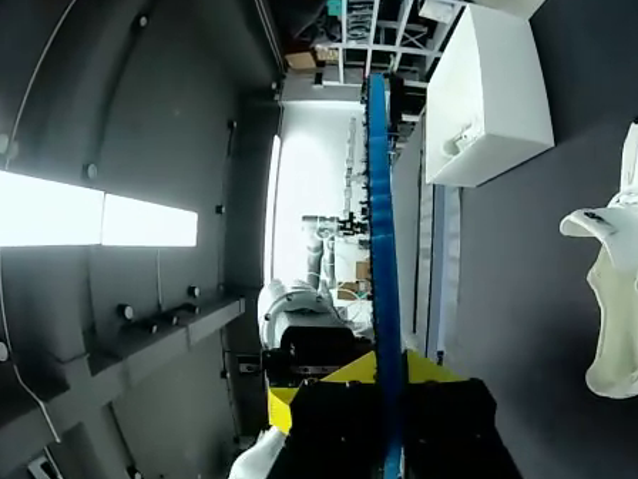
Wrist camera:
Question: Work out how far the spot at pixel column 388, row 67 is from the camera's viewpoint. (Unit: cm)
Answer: Measured from the camera, the spot at pixel column 388, row 67 is 426.5 cm away.

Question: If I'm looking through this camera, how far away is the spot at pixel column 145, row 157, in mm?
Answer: From the viewpoint of this photo, the spot at pixel column 145, row 157 is 2881 mm away.

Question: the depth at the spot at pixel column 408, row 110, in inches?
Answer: The camera sees the spot at pixel column 408, row 110 at a depth of 138.5 in.

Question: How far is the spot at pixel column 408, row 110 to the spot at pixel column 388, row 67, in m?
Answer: Straight-line distance, the spot at pixel column 408, row 110 to the spot at pixel column 388, row 67: 1.372 m.

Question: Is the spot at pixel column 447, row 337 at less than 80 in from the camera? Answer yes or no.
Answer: yes

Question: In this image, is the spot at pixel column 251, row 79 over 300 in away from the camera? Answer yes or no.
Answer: no

